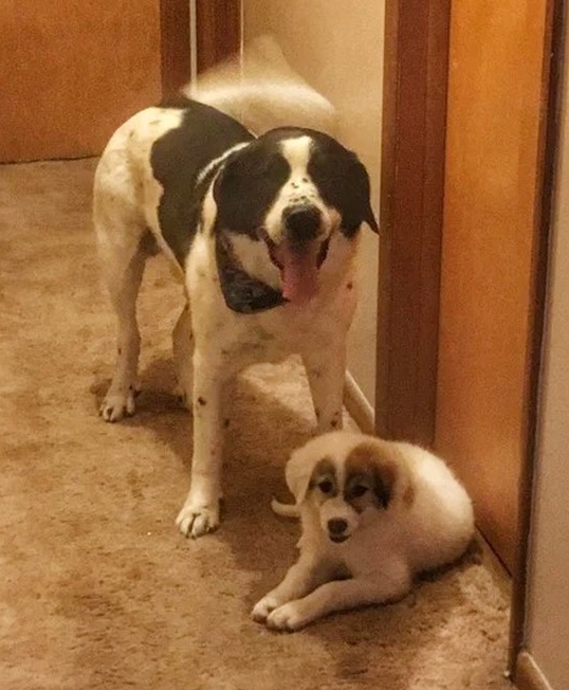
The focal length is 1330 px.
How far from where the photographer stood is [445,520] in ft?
7.70

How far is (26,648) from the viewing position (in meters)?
2.23

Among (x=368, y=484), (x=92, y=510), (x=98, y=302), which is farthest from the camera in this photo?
(x=98, y=302)

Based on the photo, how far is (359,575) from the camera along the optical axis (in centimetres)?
230

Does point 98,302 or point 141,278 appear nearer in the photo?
point 141,278

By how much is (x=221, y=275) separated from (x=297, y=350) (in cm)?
24

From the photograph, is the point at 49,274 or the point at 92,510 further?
the point at 49,274

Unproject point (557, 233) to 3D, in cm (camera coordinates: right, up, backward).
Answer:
(37, 15, -182)

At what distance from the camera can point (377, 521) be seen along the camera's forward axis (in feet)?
7.35

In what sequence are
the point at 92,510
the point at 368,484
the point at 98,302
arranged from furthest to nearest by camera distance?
1. the point at 98,302
2. the point at 92,510
3. the point at 368,484

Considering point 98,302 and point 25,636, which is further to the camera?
point 98,302

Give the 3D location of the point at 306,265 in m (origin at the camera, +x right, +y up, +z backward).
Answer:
(0.04, 0.14, -2.36)

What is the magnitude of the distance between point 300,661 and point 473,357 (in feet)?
2.24

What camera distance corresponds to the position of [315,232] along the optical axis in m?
2.29

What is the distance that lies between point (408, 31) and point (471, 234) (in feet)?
1.29

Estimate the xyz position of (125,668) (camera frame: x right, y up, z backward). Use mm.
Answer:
(-260, -528, -2168)

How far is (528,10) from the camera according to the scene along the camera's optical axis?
84.7 inches

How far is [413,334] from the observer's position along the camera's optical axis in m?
2.69

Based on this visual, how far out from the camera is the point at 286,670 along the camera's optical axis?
215cm

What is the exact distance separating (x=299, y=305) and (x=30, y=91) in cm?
286

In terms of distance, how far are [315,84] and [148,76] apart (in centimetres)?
186

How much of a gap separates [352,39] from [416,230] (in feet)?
1.74

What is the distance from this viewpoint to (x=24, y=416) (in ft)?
10.1
